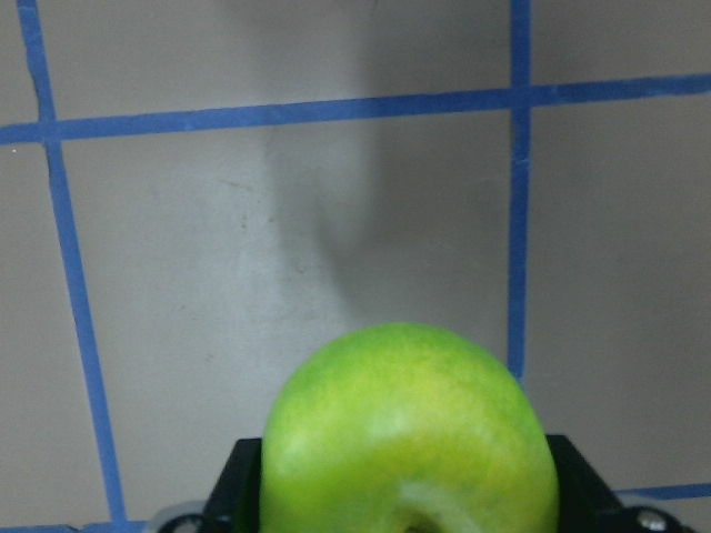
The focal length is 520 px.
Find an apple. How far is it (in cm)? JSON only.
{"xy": [401, 430], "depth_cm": 11.9}
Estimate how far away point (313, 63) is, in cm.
25.6
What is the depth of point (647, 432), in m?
0.307
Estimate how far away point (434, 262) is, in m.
0.281
